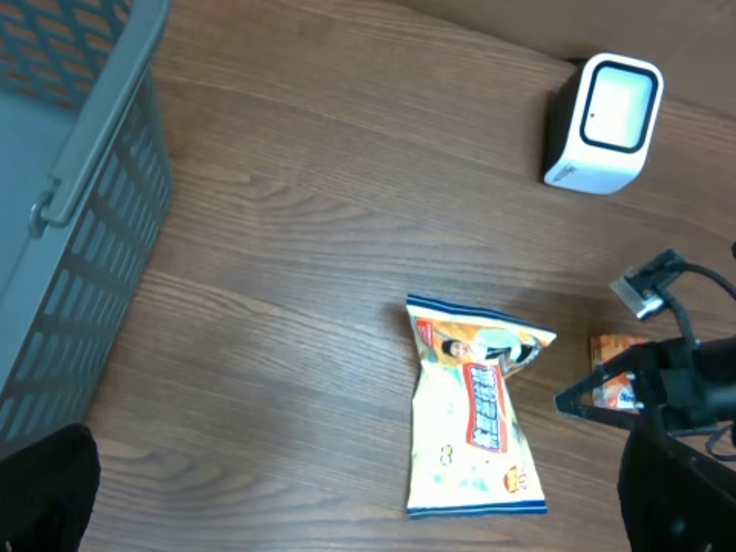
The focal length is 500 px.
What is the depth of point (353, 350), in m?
0.502
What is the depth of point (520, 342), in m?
0.471
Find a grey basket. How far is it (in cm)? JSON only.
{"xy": [16, 170], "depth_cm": 47.3}
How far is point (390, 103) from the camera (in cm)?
55.8
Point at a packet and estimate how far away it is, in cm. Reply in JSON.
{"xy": [476, 477], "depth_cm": 47.6}
